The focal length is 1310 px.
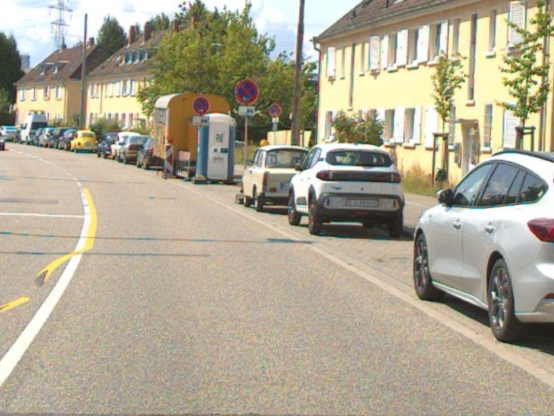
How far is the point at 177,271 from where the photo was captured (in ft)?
49.3

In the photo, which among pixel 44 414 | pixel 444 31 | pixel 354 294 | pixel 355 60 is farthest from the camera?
pixel 355 60

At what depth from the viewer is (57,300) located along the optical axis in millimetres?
12248

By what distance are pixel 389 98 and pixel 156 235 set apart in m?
34.5

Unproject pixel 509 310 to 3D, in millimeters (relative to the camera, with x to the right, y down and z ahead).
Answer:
(1840, 772, 10554)

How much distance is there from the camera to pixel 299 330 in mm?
10680

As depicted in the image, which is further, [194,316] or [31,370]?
[194,316]

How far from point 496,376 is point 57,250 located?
9.36 m

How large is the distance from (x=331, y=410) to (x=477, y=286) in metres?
4.24

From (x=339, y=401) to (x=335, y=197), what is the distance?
544 inches

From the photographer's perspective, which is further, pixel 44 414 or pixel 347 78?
pixel 347 78

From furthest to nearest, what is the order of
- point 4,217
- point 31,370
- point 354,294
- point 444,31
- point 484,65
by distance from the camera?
point 444,31, point 484,65, point 4,217, point 354,294, point 31,370

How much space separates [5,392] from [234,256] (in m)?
9.12

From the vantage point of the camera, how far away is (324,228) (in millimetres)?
22824

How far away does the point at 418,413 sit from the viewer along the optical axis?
7.66 meters

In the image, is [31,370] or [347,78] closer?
[31,370]

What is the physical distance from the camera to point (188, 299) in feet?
41.2

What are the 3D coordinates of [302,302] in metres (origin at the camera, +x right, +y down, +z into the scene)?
(0.24, 0.85, 12.49)

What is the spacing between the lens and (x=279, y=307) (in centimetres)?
1213

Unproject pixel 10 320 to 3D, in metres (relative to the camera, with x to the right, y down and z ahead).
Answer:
(-2.23, 0.90, 10.87)

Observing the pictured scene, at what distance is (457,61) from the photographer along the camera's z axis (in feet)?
134

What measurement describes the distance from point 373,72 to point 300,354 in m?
47.0

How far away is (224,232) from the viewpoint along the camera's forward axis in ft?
69.6
